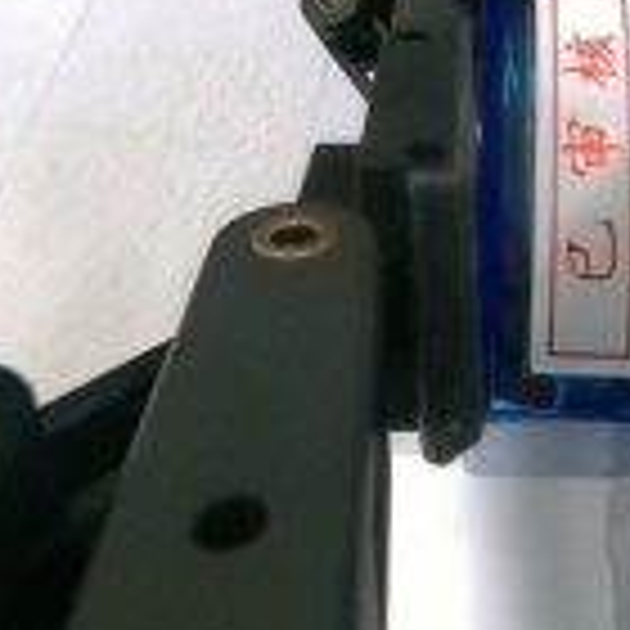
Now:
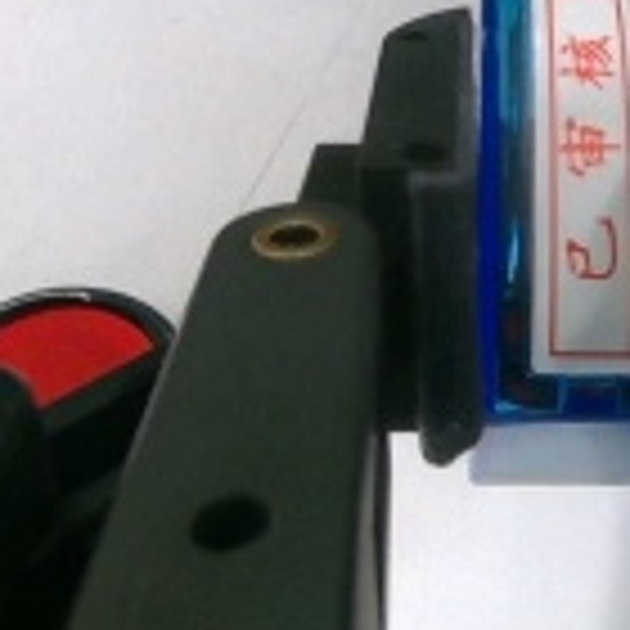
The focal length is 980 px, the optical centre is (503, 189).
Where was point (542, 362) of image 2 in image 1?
moved
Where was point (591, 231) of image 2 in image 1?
moved
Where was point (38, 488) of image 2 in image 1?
on the gripper
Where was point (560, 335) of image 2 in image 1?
moved
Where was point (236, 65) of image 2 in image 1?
out of view
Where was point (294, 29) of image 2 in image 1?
out of view
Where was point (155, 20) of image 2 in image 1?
out of view
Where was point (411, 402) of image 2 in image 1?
on the gripper
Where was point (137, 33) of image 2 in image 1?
out of view
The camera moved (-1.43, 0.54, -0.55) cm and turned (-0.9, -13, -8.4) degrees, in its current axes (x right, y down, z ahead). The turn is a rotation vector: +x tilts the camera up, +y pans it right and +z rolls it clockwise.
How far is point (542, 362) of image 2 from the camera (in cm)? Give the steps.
In image 1: it moved, so can't triangulate
Depth ~ 9.8 cm
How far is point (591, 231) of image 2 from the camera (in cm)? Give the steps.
In image 1: it moved, so can't triangulate
Depth ~ 9.9 cm
